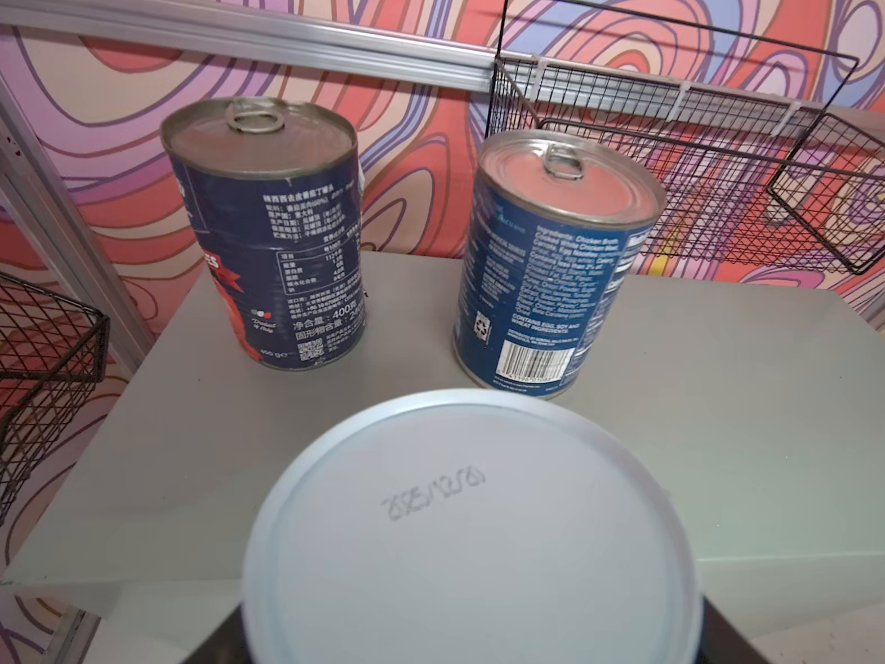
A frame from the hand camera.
[request] Can the hand, opened 10 centimeters, get around the can at x=263, y=156? Return a boolean.
[reply] true
[request] Need depth of the can at x=263, y=156 from the camera. A rough figure will do.
[reply] about 15 centimeters
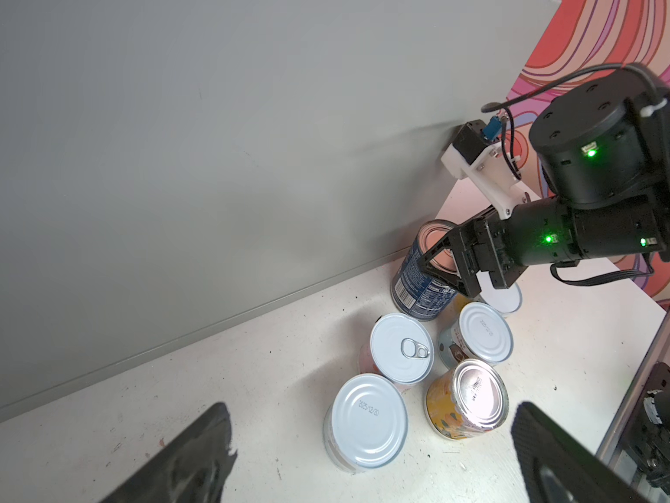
[request] Can the hand, opened 14 centimeters, get around the pink-labelled can at x=397, y=350? Return a boolean.
[reply] true
[request] Need depth of the pink-labelled can at x=397, y=350 from the camera. A rough figure will do.
[reply] about 32 centimeters
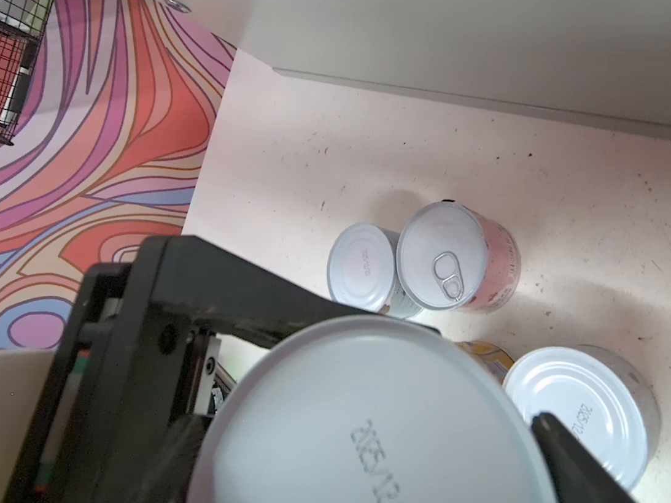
[request] Need depth of the pink-labelled can at x=457, y=251 from the camera. A rough figure will do.
[reply] about 29 centimeters
